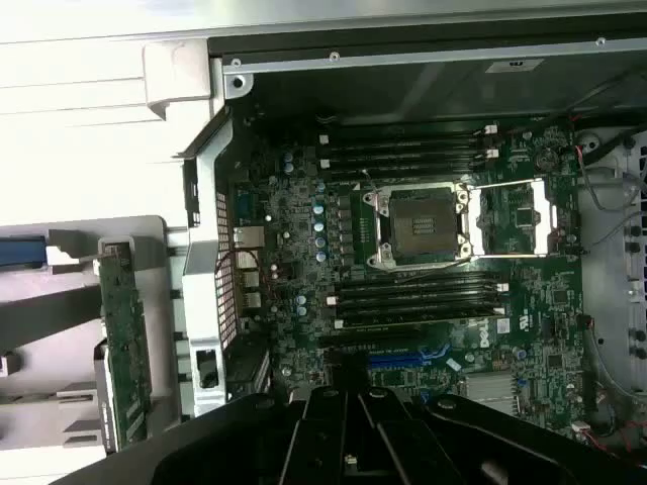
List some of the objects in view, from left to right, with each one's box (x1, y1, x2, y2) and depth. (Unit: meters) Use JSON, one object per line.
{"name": "green circuit board card", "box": [100, 243, 151, 451], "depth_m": 0.309}
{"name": "green computer motherboard", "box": [229, 119, 584, 435], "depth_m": 0.350}
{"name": "blue plastic part", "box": [237, 193, 253, 219], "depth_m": 0.341}
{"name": "blue plastic part", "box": [369, 344, 451, 370], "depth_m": 0.348}

